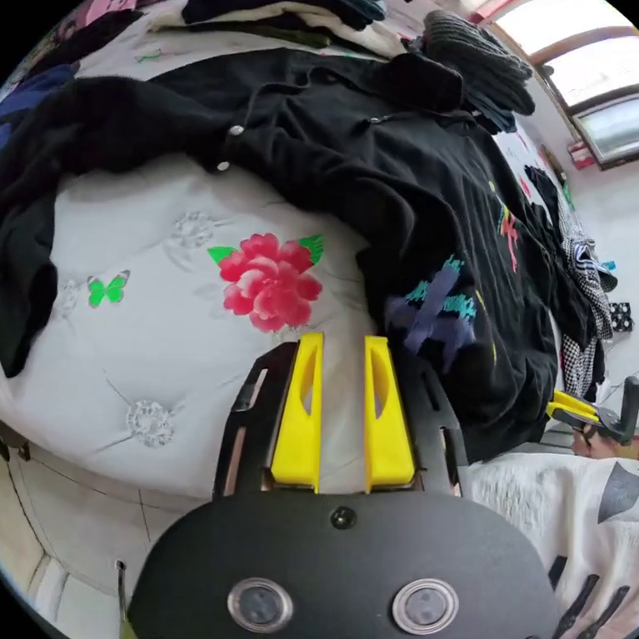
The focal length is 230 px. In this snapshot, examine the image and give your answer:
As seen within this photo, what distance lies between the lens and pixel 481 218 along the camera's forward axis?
32.5 centimetres

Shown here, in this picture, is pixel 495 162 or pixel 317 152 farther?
pixel 495 162

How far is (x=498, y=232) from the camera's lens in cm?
35.6

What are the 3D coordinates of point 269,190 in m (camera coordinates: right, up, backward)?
(-0.055, 0.136, -0.227)

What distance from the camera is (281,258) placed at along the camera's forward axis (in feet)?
0.72

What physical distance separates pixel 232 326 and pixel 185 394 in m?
0.07

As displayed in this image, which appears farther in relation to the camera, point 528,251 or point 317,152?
point 528,251

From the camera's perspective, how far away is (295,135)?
215mm

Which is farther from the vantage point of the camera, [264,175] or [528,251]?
[528,251]

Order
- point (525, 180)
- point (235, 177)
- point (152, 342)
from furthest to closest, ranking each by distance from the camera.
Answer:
point (525, 180), point (235, 177), point (152, 342)

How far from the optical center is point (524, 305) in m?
0.35

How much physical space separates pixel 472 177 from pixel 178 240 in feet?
1.55

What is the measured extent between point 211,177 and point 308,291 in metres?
0.16

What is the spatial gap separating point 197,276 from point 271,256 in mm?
70

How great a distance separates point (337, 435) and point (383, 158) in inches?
12.57

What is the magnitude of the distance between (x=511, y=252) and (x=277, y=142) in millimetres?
469

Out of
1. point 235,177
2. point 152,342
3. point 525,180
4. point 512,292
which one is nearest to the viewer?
point 152,342

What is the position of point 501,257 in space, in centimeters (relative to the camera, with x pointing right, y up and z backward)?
(33.7, 12.4, -34.8)

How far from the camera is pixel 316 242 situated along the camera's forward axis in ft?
0.77

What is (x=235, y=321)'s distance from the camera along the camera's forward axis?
19.6 centimetres

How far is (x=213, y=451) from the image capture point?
0.554 feet

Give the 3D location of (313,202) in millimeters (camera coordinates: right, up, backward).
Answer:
(-9, 124, -234)

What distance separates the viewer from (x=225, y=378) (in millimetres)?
184
